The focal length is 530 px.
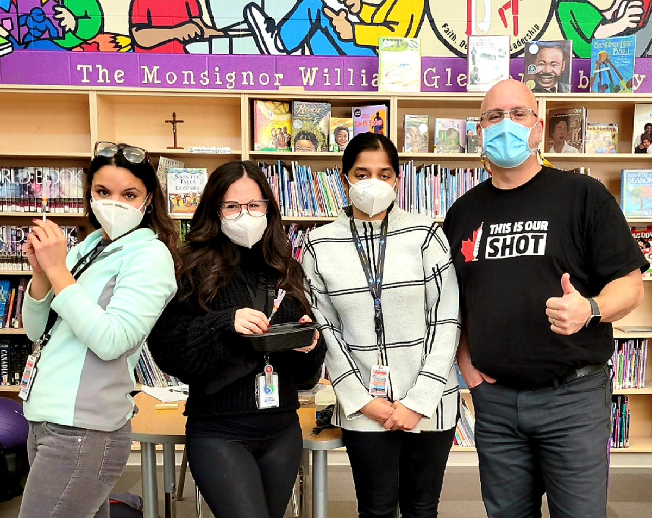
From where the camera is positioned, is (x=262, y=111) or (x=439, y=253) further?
(x=262, y=111)

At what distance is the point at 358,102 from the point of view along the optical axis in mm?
3492

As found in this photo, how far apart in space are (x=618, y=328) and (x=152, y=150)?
128 inches

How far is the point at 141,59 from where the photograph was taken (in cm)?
350

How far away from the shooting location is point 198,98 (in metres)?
3.37

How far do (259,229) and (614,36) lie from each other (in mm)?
3174

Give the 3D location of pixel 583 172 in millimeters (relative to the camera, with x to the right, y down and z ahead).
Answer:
(1644, -555, 3404)

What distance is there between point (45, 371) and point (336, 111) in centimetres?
273

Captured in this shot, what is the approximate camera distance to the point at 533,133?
169 cm

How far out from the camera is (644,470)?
3.45 meters

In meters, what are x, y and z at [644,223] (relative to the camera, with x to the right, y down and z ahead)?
(2.08, -0.23, 3.48)

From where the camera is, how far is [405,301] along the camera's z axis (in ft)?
5.72

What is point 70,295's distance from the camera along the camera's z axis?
127 centimetres

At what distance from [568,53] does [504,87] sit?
79.0 inches

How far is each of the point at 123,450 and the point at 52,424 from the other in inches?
7.3

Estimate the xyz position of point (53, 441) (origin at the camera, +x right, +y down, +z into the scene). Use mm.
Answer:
(-646, 432, 1264)

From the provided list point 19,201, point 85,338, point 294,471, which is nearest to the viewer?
point 85,338

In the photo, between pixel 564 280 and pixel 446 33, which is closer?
pixel 564 280

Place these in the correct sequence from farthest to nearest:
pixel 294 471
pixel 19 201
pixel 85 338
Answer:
pixel 19 201, pixel 294 471, pixel 85 338

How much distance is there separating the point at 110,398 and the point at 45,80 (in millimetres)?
2936

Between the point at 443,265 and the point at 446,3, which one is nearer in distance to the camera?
the point at 443,265

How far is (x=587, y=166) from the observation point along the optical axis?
144 inches

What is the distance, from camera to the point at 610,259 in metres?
1.53
